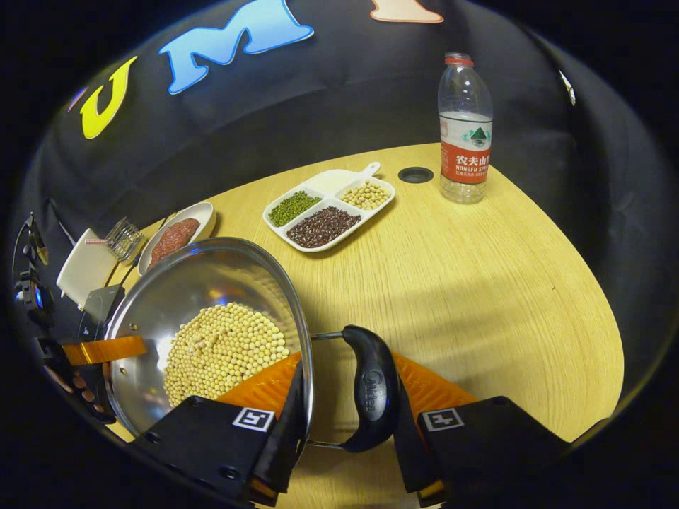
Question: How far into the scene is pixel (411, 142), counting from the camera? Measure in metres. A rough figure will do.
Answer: About 0.43 metres from the camera.

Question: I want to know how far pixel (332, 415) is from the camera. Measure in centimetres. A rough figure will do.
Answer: Pixel (332, 415) sits about 13 centimetres away.

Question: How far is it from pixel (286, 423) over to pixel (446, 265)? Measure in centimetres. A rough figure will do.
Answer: It's about 19 centimetres.

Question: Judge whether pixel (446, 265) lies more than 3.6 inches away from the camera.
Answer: yep

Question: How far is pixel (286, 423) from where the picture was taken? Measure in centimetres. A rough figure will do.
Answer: Depth: 6 centimetres.

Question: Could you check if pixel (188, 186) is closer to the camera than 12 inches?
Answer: nope

